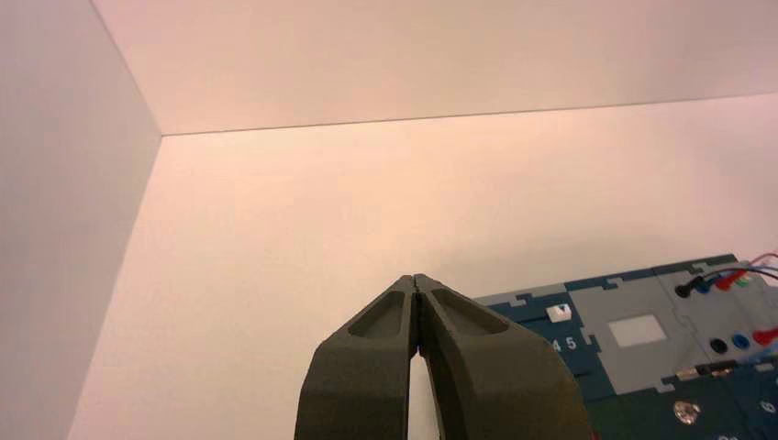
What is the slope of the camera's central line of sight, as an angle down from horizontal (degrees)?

55°.

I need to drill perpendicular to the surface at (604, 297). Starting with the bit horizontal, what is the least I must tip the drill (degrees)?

89°.

